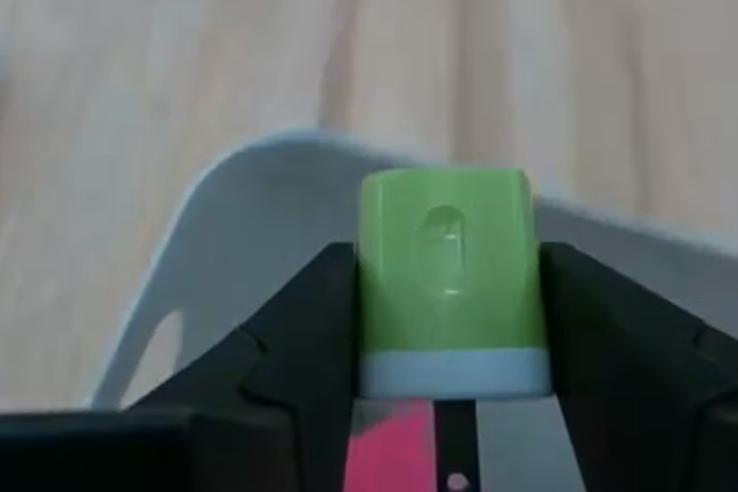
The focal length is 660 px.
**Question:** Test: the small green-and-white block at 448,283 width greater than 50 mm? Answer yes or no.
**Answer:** No.

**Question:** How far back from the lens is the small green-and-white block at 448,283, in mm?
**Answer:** 90 mm.

